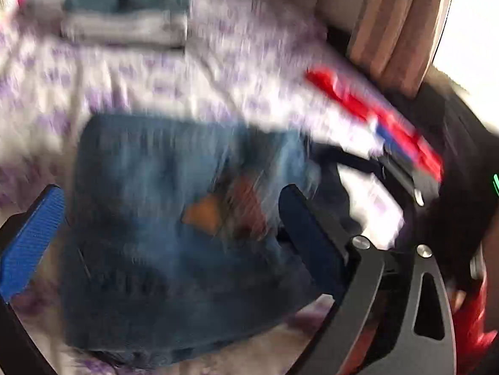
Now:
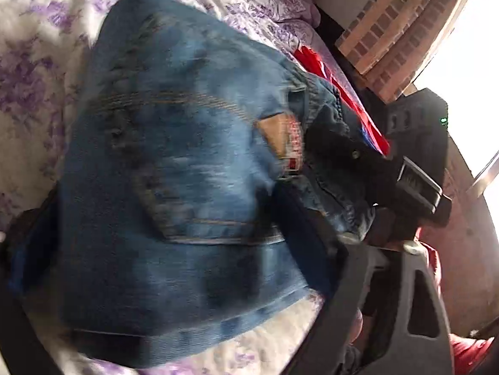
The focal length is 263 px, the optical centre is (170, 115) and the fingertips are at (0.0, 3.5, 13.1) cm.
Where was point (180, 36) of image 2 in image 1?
[120, 146]
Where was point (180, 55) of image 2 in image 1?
[118, 163]
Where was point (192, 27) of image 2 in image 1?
[129, 139]
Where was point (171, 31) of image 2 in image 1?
[113, 147]
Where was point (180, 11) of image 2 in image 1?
[125, 124]
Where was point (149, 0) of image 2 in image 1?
[100, 122]
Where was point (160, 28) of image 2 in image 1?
[103, 147]
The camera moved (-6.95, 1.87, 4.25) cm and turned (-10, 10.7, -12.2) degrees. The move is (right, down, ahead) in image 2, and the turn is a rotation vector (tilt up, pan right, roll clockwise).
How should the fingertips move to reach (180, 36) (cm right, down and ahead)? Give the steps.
Match in image 1: (120, 146)
Lens distortion: small
Without the rotation = (120, 146) rotated by (10, -10.7, 12.2) degrees = (66, 83)
Parallax in x = 66 - 180 = -114 px
Pixels from centre = 66 - 170 = -104 px
Depth = (focal length * move right - pixels from centre * move ahead) / parallax = (263 * (-6.95) - (-104) * 4.25) / (-114) = (-1827.85 - (-442)) / (-114) = -1385.85 / (-114) = 12.2 cm
Right of the camera = (x - centre x) * depth / focal length = (180 - 170) * 12.2 / 263 = 0.5 cm
Down from the camera = (y - centre y) * depth / focal length = (36 - 115) * 12.2 / 263 = -3.7 cm
Offset = (right, down, depth) - fingertips = (0.5, -3.7, 12.2) - (0.0, 3.5, 13.1) = (0.5, -7.2, -0.9) cm
If I closed now, would that point be between the fingertips? no
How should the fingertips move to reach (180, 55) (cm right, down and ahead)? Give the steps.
Match in image 1: (118, 163)
Lens distortion: small
Without the rotation = (118, 163) rotated by (10, -10.7, 12.2) degrees = (61, 100)
Parallax in x = 61 - 180 = -119 px
Pixels from centre = 61 - 170 = -109 px
Depth = (focal length * move right - pixels from centre * move ahead) / parallax = (263 * (-6.95) - (-109) * 4.25) / (-119) = (-1827.85 - (-463.25)) / (-119) = -1364.6 / (-119) = 11.5 cm
Right of the camera = (x - centre x) * depth / focal length = (180 - 170) * 11.5 / 263 = 0.4 cm
Down from the camera = (y - centre y) * depth / focal length = (55 - 115) * 11.5 / 263 = -2.6 cm
Offset = (right, down, depth) - fingertips = (0.4, -2.6, 11.5) - (0.0, 3.5, 13.1) = (0.4, -6.1, -1.6) cm
If I closed now, would that point be between the fingertips? no
